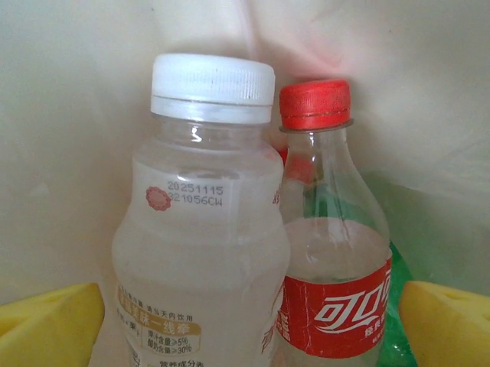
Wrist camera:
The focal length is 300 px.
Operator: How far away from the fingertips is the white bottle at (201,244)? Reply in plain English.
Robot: The gap is 23 millimeters.
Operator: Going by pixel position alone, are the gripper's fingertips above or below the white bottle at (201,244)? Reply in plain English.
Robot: The gripper's fingertips appear below the white bottle at (201,244) in the image.
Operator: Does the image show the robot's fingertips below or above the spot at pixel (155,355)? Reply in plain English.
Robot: The robot's fingertips appear above the spot at pixel (155,355) in the image.
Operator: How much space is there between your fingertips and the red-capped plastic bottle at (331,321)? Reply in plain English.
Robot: 62 millimeters away.
